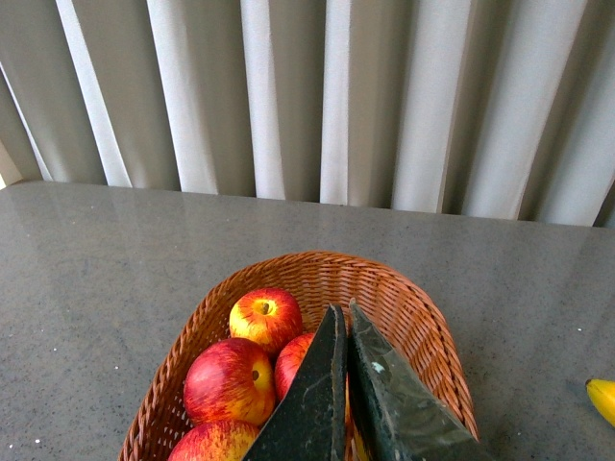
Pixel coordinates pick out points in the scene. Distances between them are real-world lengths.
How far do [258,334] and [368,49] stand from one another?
42.6cm

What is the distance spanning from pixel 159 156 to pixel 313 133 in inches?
11.80

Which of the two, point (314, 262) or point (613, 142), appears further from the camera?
point (613, 142)

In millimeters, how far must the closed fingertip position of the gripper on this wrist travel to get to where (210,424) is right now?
191

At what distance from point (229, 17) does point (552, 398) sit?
0.636m

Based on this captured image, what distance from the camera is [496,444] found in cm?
32.3

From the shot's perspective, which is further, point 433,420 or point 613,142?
point 613,142

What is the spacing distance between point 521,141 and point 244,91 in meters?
0.446

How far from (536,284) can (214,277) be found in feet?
1.404

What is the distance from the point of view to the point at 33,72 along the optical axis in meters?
0.652

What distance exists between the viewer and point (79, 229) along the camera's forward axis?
2.068 ft

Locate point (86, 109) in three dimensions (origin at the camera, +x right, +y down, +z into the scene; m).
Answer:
(-0.412, -0.237, 0.708)

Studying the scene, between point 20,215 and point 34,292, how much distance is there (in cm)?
25.5

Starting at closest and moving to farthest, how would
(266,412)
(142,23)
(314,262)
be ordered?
(266,412)
(314,262)
(142,23)

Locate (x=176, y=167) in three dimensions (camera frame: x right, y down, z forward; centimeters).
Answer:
(-25.5, -13.4, 74.8)

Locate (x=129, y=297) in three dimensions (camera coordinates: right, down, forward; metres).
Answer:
(-0.226, 0.078, 0.485)

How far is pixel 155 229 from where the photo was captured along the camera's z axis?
62.7 cm

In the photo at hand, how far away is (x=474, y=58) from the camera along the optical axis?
543 mm

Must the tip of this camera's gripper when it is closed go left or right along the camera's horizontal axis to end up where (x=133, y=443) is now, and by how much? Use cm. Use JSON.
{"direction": "left", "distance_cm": 12.5}

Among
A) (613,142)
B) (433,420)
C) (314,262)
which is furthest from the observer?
(613,142)

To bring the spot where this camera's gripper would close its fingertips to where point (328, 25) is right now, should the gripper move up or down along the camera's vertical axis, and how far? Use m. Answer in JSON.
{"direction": "up", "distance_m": 0.313}

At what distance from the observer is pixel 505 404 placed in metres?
0.354

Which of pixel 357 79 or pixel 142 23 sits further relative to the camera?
pixel 142 23

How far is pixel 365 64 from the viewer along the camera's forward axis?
549 mm

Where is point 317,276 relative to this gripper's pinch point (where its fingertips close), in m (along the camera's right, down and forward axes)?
(0.003, 0.024, 0.336)

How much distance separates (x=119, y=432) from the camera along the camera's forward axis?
1.086 feet

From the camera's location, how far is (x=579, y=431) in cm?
33.2
